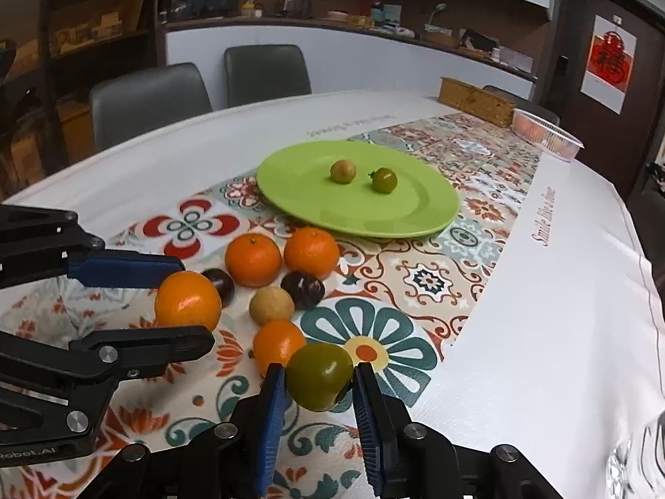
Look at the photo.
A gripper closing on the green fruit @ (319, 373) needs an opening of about 2.5 cm.
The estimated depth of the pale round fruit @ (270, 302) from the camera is 18.1 cm.
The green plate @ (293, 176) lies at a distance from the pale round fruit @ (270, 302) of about 19.8 cm.
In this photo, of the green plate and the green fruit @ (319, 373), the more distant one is the green plate.
